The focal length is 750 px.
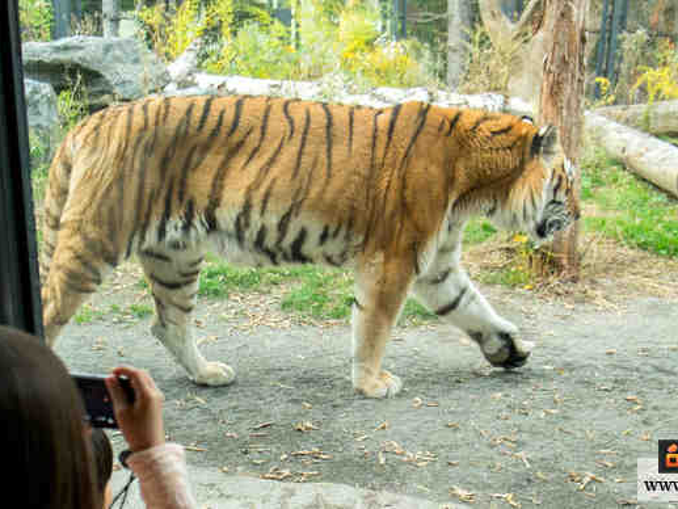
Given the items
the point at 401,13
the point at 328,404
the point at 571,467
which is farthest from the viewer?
the point at 401,13

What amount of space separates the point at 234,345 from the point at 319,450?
71 cm

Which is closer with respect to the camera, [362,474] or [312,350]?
[362,474]

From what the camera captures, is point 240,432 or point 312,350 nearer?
point 240,432

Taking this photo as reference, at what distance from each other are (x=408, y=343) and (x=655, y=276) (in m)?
0.89

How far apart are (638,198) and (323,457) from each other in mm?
1731

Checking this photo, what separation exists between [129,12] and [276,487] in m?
2.08

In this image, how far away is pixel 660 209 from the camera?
281 centimetres

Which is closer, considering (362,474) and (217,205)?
(362,474)

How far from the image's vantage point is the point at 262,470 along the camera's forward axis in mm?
1756

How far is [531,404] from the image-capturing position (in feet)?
6.45

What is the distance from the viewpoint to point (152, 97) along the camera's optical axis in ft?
7.03

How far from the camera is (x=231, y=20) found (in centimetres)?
279

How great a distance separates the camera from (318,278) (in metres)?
2.77

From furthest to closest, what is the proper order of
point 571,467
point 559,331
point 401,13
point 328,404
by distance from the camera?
1. point 401,13
2. point 559,331
3. point 328,404
4. point 571,467

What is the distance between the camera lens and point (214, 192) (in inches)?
81.8

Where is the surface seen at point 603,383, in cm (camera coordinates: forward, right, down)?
(205, 72, 35)

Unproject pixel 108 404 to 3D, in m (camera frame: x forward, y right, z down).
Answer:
(0.74, -0.23, 0.15)

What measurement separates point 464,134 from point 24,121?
1.31 metres

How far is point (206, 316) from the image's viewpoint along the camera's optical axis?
2599 mm

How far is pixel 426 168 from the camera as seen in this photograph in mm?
2141

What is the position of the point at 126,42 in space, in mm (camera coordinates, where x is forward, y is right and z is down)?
(2698, -769, -767)

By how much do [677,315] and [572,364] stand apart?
0.39 m
